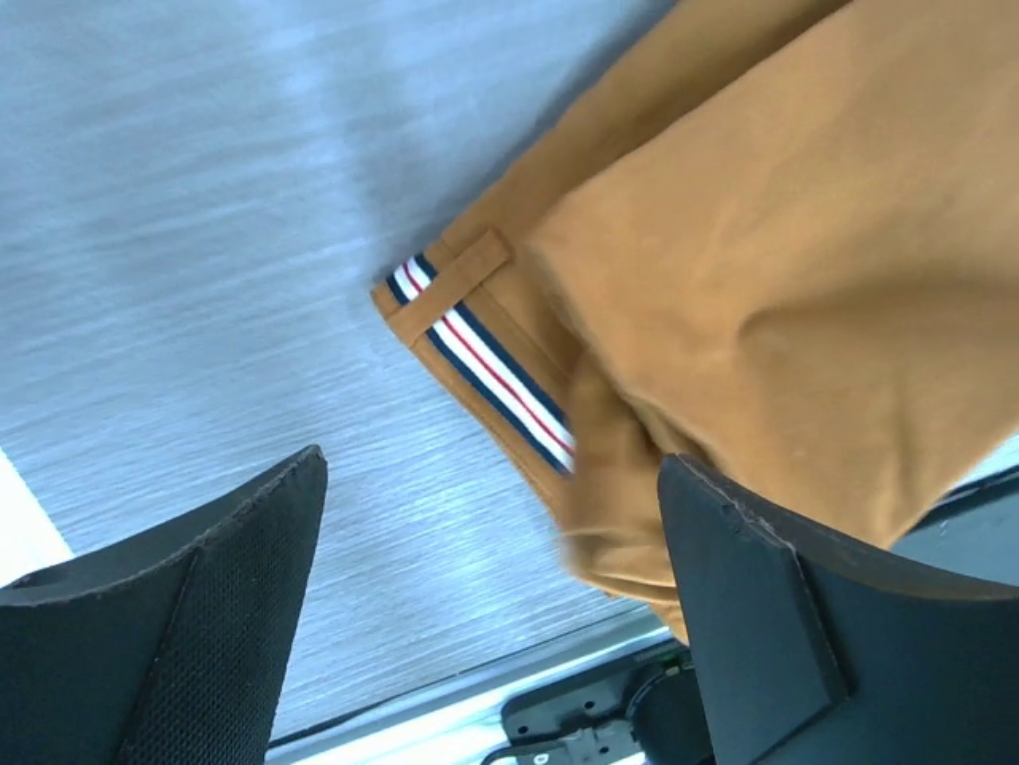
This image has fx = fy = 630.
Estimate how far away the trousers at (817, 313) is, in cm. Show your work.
Physical size: about 20.0 cm
Edges: (600, 78), (964, 473)
Size in the image = sqrt((964 - 600)^2 + (473 - 78)^2) = 537 px
Distance = focal length * physical size / size in the image = 630 * 20.0 / 537 = 23.5 cm
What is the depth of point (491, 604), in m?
0.324
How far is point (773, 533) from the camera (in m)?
0.094
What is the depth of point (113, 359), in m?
0.245
